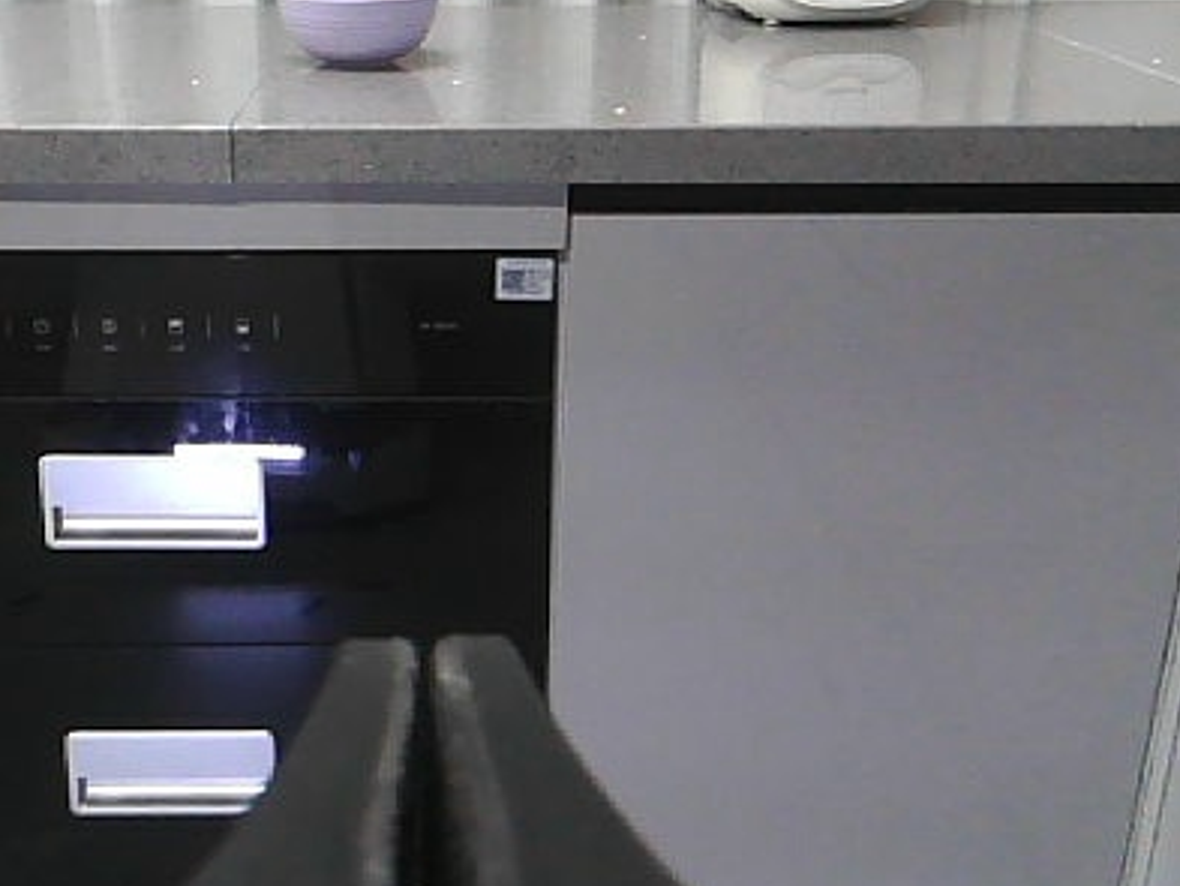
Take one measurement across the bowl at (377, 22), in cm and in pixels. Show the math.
True span ≈ 11.6 cm
Opposite edges: (283, 22), (430, 22)
Apparent span = 430 - 283 = 147 px
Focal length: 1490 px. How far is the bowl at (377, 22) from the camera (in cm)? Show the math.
Depth = focal length * true span / apparent span = 1490 * 11.6 / 147 = 117.6 cm
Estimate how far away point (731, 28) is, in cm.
138.0
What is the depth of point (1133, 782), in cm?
117.0
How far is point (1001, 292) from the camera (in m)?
1.02
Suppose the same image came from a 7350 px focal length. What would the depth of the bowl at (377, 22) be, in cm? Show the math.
Depth = focal length * true span / apparent span = 7350 * 11.6 / 147 = 580.0 cm
